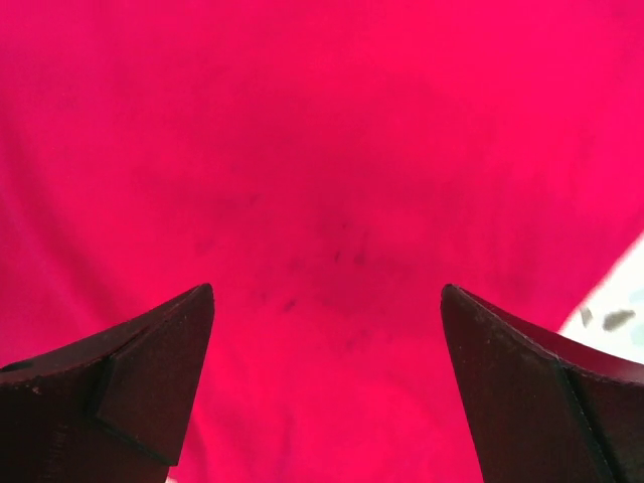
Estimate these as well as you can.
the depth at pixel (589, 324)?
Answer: It's roughly 24.8 centimetres from the lens.
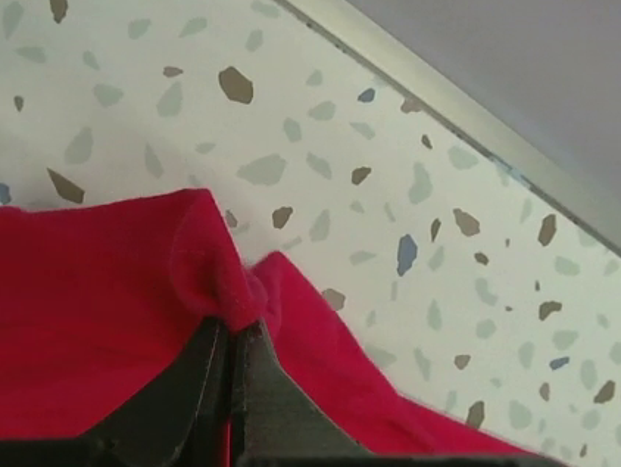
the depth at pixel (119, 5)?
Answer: It's roughly 24.1 centimetres from the lens.
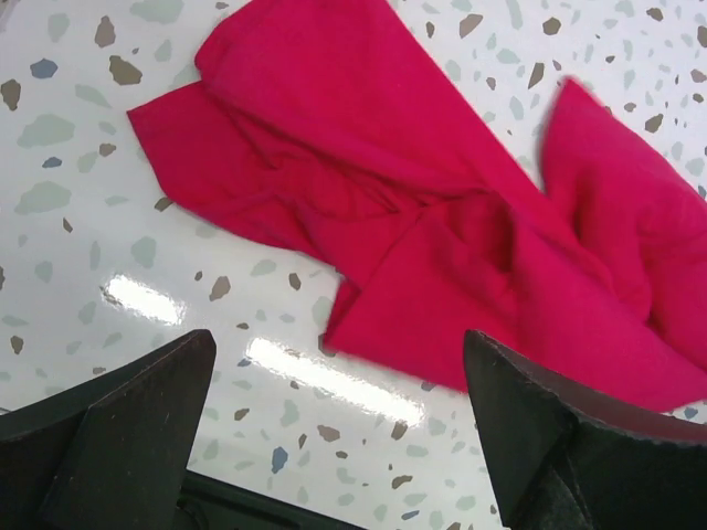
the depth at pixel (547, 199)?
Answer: It's roughly 37.9 centimetres from the lens.
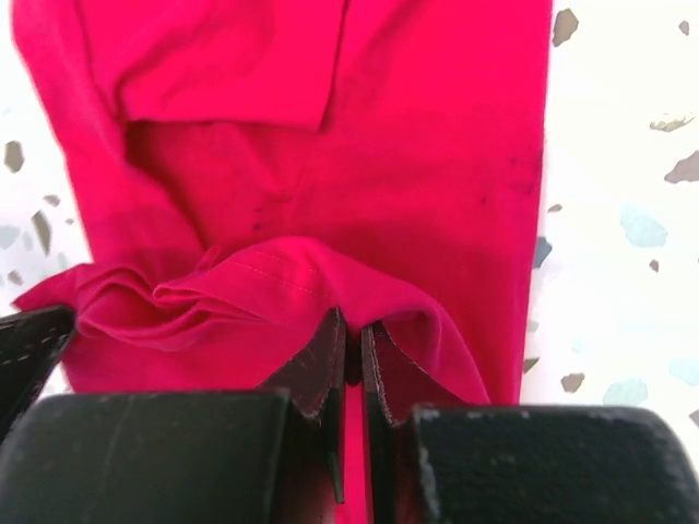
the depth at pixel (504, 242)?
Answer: It's roughly 17.5 centimetres from the lens.
